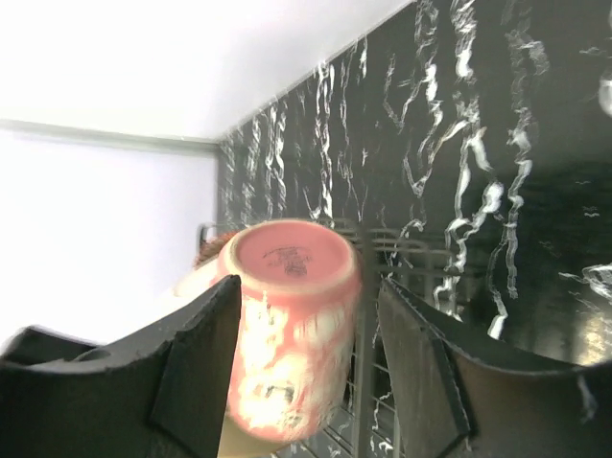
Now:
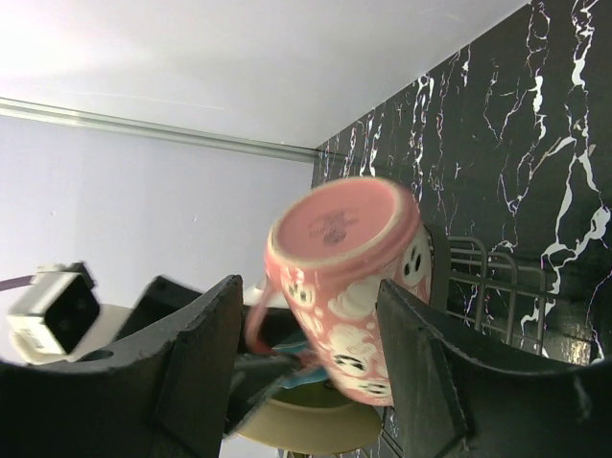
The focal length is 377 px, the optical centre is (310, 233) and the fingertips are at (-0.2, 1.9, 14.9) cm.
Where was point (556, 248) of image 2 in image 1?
[458, 223]
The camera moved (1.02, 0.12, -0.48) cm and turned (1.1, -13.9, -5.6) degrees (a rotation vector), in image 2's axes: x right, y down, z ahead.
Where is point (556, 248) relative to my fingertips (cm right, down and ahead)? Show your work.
Match in image 1: (458, 223)
Lens distortion: small, but the parallax is too slight for a reliable depth
Depth ≈ 25.9 cm
Right of the camera ≈ 17.1 cm
Down from the camera ≈ 1.1 cm
From the fingertips = (right, down, depth) - fingertips = (17.1, 1.1, 25.9) - (-0.2, 1.9, 14.9) = (17.3, -0.8, 11.0) cm
Between the fingers? no
